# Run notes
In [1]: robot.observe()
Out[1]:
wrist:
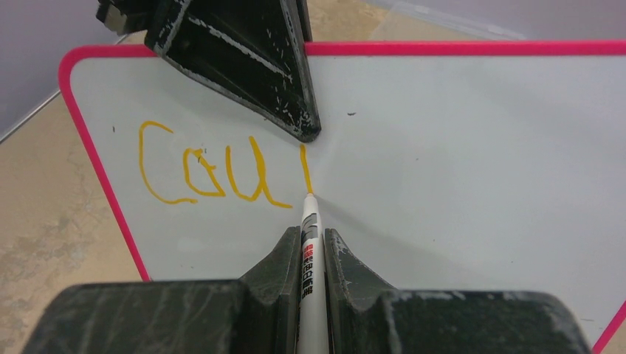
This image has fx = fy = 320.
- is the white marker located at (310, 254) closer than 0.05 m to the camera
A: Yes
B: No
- B
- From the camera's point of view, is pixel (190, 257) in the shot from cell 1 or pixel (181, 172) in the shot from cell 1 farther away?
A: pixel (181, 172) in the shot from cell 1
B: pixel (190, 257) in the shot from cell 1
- B
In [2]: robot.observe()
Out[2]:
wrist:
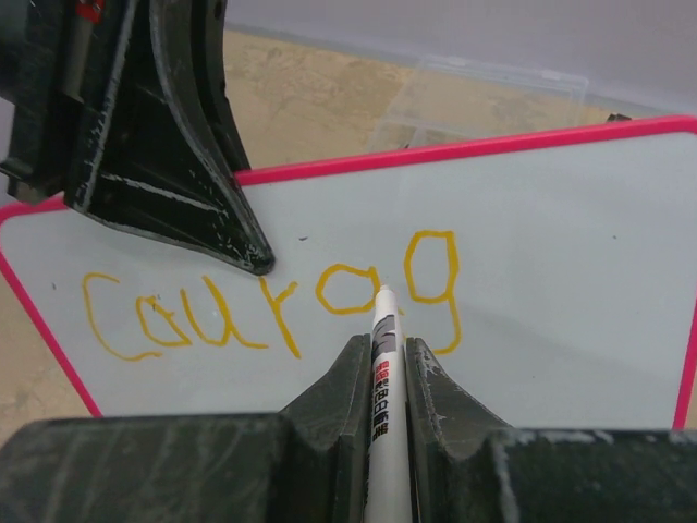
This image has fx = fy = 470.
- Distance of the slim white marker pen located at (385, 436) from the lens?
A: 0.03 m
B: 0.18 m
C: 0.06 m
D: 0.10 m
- D
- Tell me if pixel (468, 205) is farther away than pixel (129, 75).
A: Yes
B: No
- A
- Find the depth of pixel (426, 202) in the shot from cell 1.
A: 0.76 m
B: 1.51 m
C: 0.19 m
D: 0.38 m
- C
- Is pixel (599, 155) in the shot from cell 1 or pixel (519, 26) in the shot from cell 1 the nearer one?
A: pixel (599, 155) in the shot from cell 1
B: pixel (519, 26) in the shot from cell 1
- A
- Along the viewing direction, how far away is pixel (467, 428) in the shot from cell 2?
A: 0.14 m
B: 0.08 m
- B
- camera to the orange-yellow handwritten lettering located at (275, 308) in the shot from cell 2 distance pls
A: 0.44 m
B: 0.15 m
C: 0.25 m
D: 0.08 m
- C
